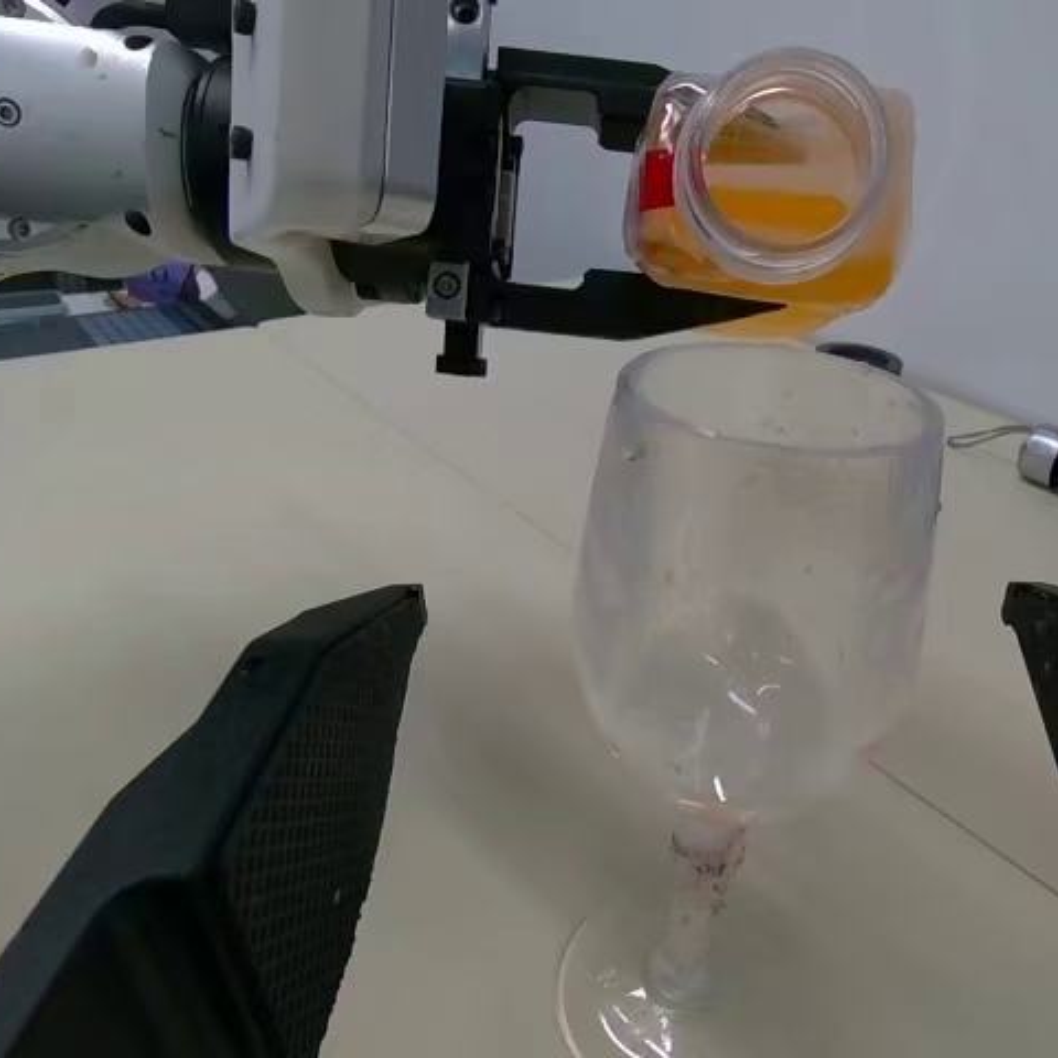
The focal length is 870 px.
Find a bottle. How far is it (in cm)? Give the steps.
Location: (774, 166)
Opposite edges: (632, 187), (911, 197)
Apparent span = sqrt((911 - 632)**2 + (197 - 187)**2) = 279 px
Actual span ~ 5.7 cm
Distance = focal length * actual span / apparent span = 870 * 5.7 / 279 = 17.8 cm
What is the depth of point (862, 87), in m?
0.163
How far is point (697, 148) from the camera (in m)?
0.166
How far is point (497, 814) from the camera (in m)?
0.280
